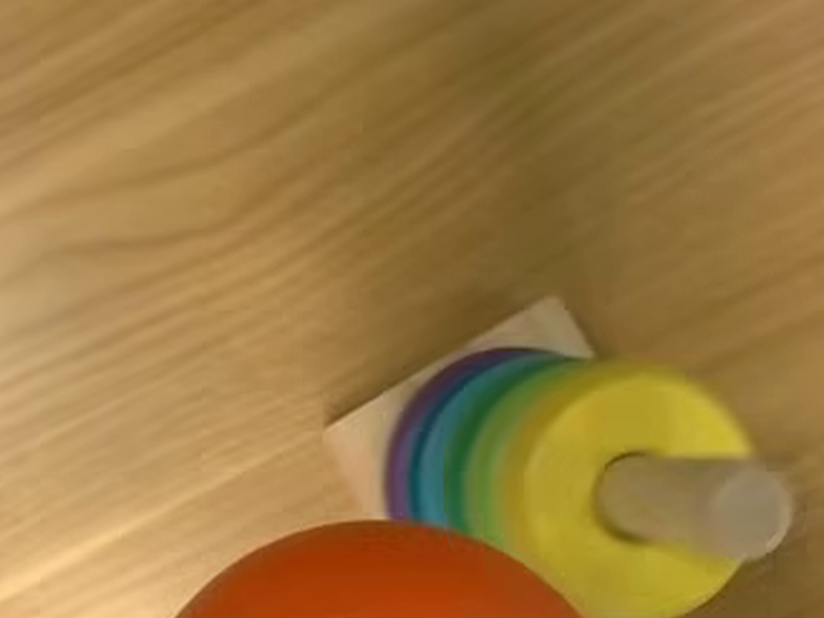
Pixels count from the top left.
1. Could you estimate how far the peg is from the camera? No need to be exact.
About 15cm.
